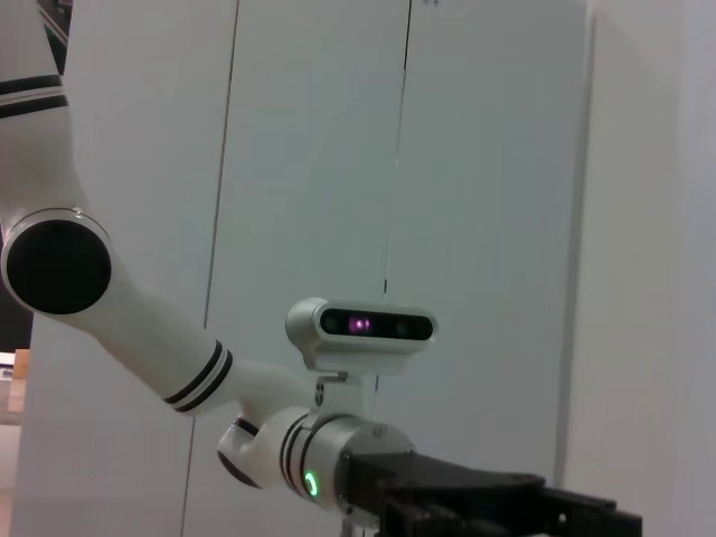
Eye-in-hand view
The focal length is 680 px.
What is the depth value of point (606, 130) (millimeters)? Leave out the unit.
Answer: 1020
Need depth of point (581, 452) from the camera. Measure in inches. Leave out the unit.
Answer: 39.7
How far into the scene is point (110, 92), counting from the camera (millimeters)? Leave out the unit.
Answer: 1148
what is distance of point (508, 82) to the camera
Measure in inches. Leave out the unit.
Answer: 43.4
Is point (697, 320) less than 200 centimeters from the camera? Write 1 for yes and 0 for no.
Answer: 1
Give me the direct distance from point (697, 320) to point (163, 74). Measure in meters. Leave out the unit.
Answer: 0.894
